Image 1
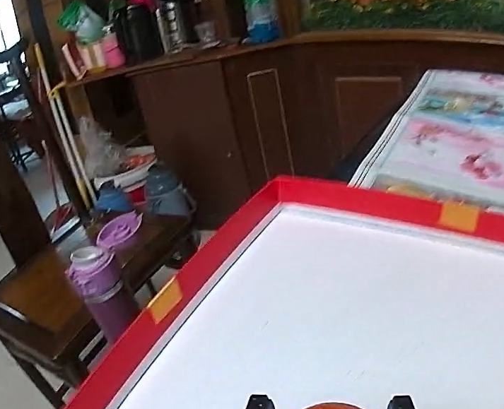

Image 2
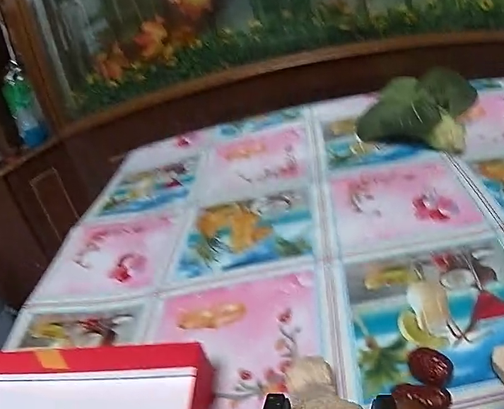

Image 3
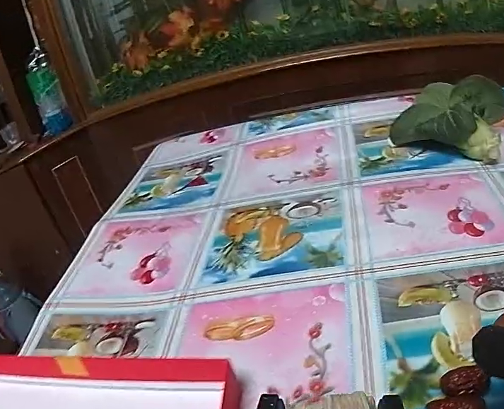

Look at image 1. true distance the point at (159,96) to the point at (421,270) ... 1507 millimeters
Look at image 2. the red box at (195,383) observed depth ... 225 millimeters
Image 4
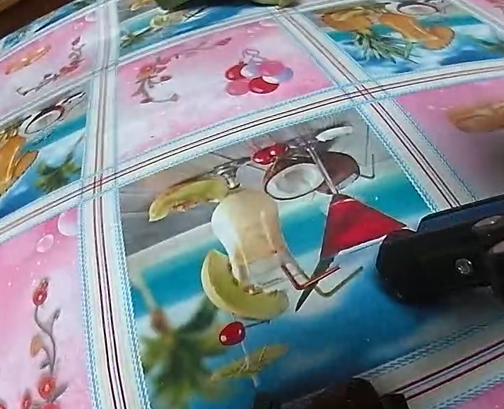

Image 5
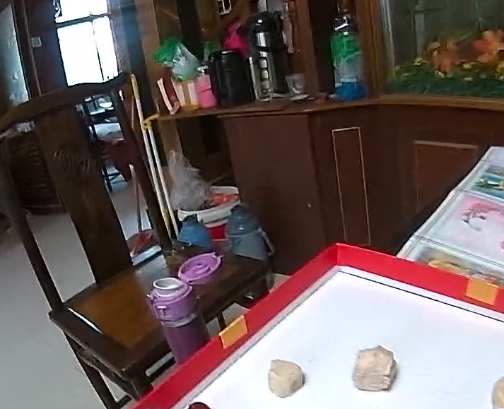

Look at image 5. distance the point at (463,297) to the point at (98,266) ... 973 millimeters
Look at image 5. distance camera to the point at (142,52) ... 2070 millimeters
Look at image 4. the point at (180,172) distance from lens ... 209 millimeters
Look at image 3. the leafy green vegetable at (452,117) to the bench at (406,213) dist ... 138 millimeters
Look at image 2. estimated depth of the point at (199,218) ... 460 millimeters
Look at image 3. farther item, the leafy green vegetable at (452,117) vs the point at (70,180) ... The point at (70,180)
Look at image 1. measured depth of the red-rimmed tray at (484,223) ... 254 millimeters
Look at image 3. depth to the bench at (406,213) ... 374 millimeters
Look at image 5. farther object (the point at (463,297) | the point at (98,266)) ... The point at (98,266)
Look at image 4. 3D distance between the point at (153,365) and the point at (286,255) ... 63 millimeters
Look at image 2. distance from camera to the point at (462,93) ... 459 millimeters
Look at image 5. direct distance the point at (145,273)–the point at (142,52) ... 1385 millimeters
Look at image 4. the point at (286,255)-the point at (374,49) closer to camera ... The point at (286,255)
